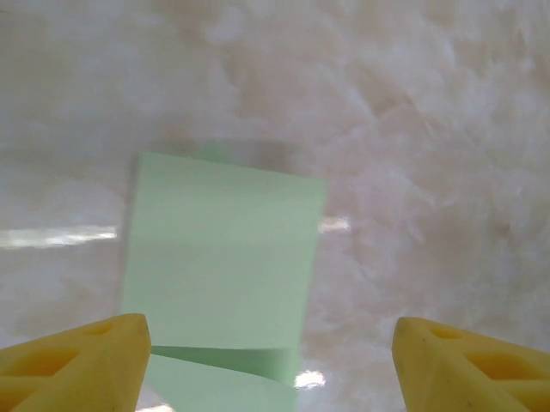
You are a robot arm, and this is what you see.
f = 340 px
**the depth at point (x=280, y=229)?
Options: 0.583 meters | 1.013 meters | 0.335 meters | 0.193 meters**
0.193 meters

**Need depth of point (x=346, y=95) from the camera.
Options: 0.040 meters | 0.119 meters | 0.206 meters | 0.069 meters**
0.206 meters

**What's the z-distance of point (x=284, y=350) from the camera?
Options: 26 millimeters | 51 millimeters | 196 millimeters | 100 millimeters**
196 millimeters

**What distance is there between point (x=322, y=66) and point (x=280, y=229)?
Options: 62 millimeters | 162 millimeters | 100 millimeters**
100 millimeters

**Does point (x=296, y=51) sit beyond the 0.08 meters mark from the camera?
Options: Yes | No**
Yes

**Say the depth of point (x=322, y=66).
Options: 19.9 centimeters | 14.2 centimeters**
19.9 centimeters

